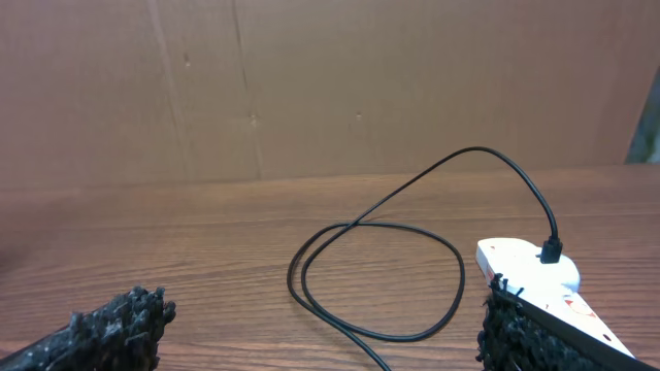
1. What's the depth of the brown cardboard wall at x=308, y=83 in this frame? Measure in metres. Round it.
0.58 m
2. What's the range from the camera to the socket strip at x=531, y=265? Measure in metres. Round it.
0.29 m
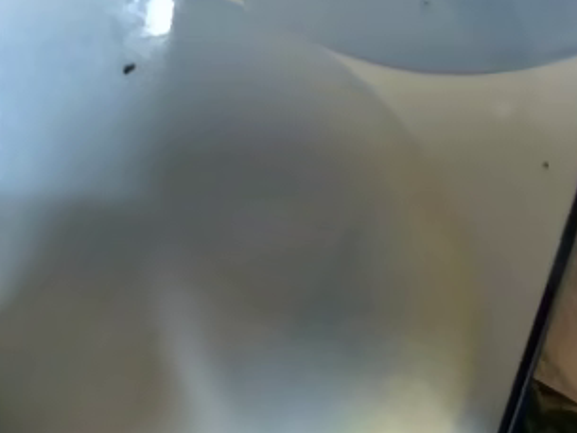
3. What's the depth of the point at x=186, y=27 in this frame? Measure in metres. Round it.
0.06 m
4. What's the range from the camera to the phone at x=265, y=171? Measure in metres. Round it.
0.07 m
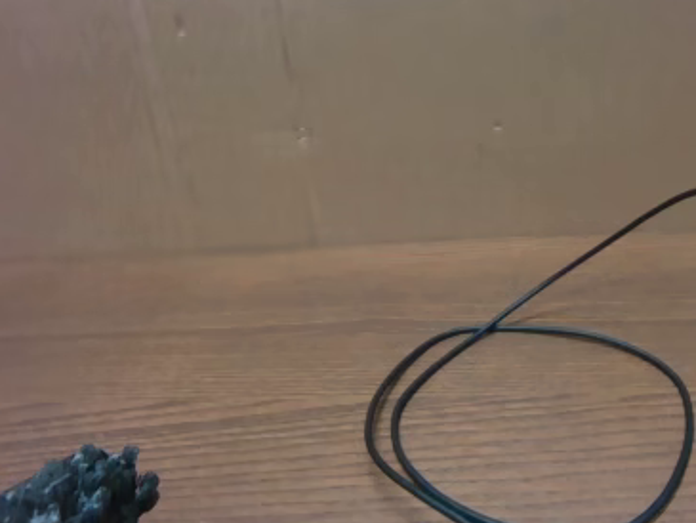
5. What's the depth of the brown cardboard wall at x=405, y=86 in this frame? Measure in metres. Round it.
0.58 m
6. What's the range from the camera to the point at x=220, y=480? Measure in metres. Round it.
0.37 m
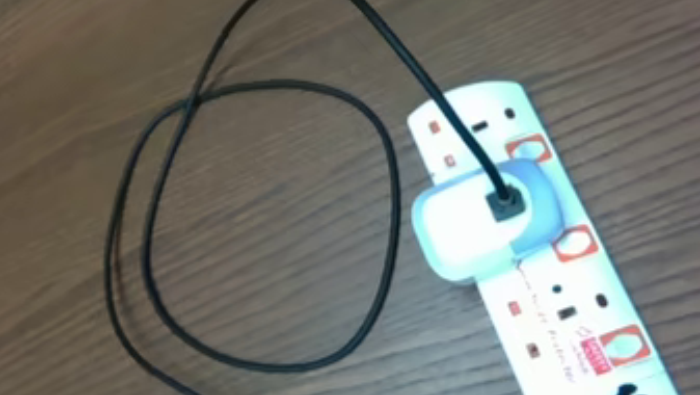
7. What's the depth of the small red-marked switch at x=576, y=242 in this frame? Measure in metres. Round it.
0.35 m
8. What's the range from the camera to the point at x=599, y=23? Measure in metres. Round it.
0.40 m
